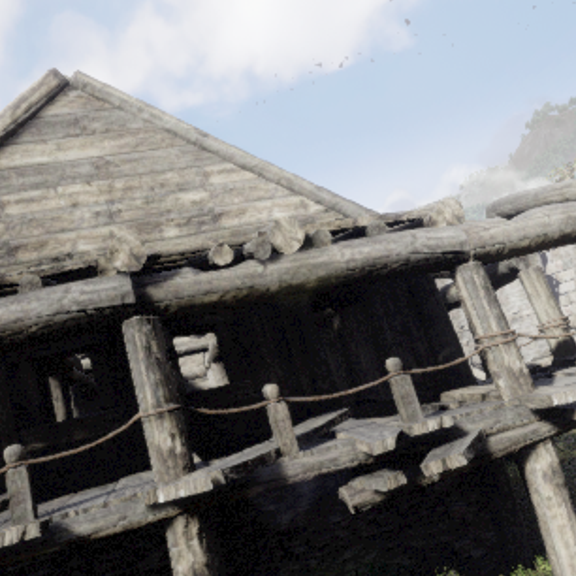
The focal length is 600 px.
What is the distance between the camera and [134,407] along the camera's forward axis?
826 cm

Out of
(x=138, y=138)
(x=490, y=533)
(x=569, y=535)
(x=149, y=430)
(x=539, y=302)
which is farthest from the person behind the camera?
(x=539, y=302)

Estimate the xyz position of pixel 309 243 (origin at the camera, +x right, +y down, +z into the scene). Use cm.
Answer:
(28, -50, 754)

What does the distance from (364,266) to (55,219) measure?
4773mm

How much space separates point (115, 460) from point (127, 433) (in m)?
0.38

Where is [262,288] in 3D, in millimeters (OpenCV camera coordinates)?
(-284, 51, 6995)

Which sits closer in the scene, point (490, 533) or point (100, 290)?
point (100, 290)

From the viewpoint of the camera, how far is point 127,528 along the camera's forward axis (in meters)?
5.67

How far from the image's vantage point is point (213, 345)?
16145mm

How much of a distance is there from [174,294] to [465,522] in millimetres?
5671

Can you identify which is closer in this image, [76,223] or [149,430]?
[149,430]

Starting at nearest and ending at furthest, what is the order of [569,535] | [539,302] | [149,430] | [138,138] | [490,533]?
[149,430] < [569,535] < [490,533] < [138,138] < [539,302]

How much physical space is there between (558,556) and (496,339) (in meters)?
2.67

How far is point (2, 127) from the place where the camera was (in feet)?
30.3

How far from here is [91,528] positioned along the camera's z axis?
18.3 ft

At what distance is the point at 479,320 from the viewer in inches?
294

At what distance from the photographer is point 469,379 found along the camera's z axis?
30.5ft

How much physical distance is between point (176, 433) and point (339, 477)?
2.11 m

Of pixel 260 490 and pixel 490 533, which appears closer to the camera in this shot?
pixel 260 490

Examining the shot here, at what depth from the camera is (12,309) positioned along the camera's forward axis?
6.26 meters

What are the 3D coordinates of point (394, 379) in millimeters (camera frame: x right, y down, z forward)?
(1256, 1102, 6961)

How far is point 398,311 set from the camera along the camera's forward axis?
9.59 meters

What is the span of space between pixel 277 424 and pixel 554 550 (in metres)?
3.66
